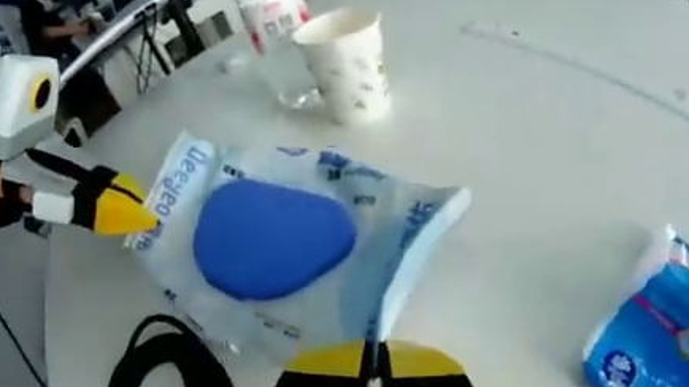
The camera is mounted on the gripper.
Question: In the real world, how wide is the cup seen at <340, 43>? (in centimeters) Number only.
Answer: 5.2

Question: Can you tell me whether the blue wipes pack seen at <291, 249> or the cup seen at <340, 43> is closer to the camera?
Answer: blue wipes pack

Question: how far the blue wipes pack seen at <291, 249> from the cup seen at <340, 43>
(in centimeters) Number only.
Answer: 13.8

